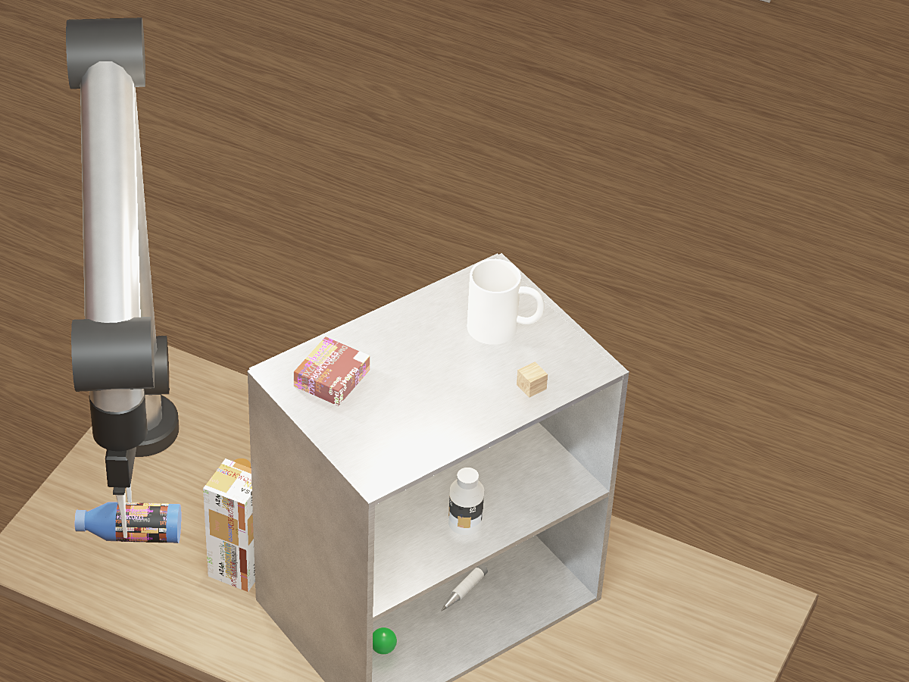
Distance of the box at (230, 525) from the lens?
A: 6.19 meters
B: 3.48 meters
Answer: B
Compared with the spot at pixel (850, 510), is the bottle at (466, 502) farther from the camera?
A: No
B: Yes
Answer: A
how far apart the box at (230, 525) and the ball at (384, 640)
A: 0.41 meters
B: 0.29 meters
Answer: B
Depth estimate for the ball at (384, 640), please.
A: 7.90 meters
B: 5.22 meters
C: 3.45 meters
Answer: C
